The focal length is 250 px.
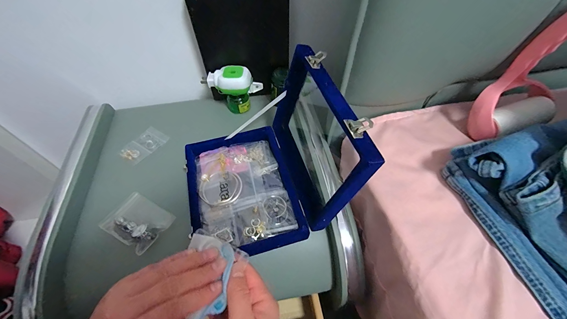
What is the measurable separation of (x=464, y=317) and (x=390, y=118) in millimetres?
251

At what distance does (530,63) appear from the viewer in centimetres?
28.8

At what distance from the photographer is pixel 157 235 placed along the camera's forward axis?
13.67 inches

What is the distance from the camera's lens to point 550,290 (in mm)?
219

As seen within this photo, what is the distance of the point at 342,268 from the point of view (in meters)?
0.343

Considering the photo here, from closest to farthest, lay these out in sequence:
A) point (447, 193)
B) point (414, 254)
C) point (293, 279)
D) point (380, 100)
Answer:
point (414, 254) < point (447, 193) < point (380, 100) < point (293, 279)

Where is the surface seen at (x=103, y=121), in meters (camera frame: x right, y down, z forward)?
(-0.355, -0.075, 0.483)

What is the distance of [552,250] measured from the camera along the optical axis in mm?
235

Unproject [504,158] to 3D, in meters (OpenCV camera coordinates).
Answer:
(0.212, -0.001, 0.235)

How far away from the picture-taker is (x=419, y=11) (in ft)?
0.943

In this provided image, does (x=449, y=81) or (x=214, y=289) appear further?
(x=449, y=81)

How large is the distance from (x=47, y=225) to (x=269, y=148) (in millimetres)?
339

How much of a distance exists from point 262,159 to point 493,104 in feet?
1.060

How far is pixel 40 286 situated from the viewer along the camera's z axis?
1.065ft

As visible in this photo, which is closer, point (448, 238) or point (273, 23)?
point (448, 238)

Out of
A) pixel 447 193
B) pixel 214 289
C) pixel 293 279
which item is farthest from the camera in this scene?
pixel 293 279

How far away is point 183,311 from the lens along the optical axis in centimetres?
21.3

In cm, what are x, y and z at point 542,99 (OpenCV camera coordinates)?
(33.6, -7.7, 31.8)

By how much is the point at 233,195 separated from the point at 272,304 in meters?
0.179

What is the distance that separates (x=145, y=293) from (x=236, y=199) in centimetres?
17.3

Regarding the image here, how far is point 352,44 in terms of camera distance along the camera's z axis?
28.2cm

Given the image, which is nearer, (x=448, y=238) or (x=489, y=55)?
(x=448, y=238)

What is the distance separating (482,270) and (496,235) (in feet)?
0.130
